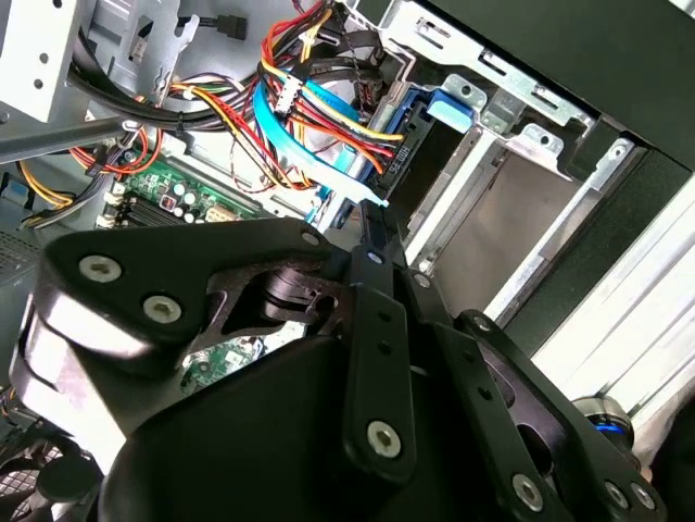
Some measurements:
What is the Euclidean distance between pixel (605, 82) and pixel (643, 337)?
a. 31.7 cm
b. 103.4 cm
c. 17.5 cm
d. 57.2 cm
a. 31.7 cm
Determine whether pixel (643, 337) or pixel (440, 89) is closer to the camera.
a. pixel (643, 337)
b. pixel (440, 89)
b. pixel (440, 89)
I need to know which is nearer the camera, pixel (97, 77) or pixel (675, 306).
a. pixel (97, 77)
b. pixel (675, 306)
a. pixel (97, 77)
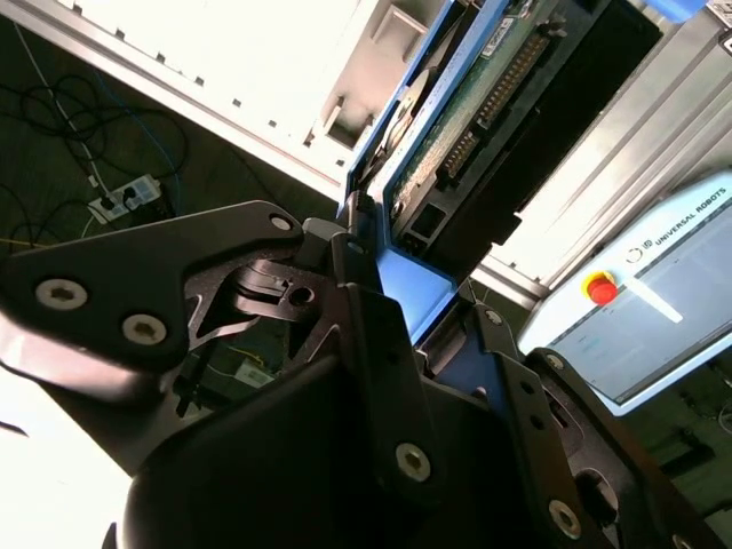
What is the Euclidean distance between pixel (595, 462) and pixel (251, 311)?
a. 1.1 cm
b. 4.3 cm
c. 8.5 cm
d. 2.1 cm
c. 8.5 cm
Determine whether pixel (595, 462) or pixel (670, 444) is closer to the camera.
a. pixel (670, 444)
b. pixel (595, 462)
b. pixel (595, 462)
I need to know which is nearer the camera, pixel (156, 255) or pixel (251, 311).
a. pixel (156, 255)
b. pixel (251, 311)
a. pixel (156, 255)
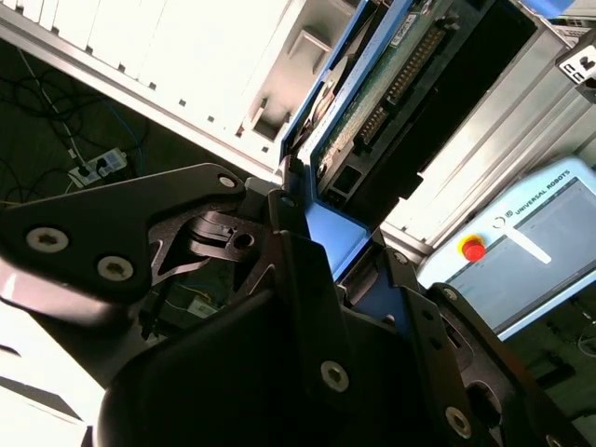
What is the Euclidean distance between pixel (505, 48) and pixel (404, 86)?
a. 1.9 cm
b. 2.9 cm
b. 2.9 cm
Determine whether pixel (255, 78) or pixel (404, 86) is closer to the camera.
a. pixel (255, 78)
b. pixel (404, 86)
b. pixel (404, 86)
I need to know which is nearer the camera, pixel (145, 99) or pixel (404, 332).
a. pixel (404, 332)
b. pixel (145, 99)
a. pixel (404, 332)
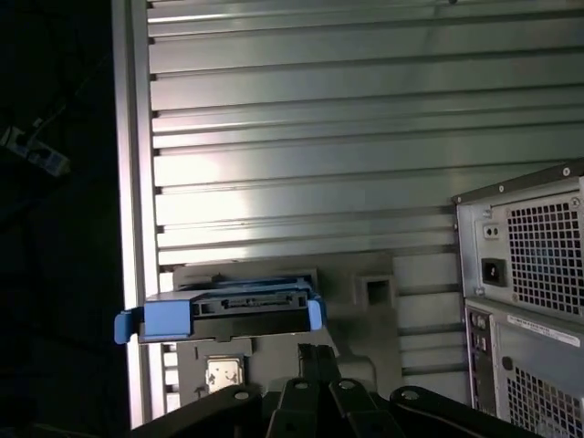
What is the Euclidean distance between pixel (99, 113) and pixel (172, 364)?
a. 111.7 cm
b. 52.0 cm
a. 111.7 cm
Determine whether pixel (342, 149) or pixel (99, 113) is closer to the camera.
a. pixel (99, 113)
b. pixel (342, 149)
b. pixel (342, 149)
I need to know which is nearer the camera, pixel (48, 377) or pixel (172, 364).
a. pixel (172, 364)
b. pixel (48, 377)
a. pixel (172, 364)
